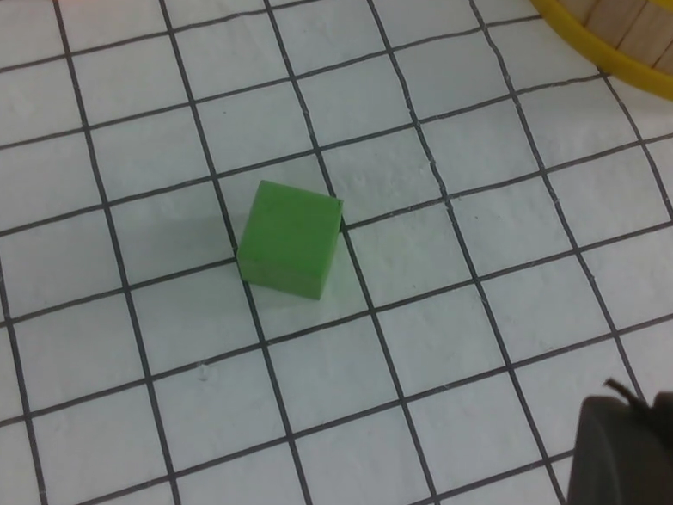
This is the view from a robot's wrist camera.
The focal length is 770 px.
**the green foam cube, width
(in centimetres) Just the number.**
3.6

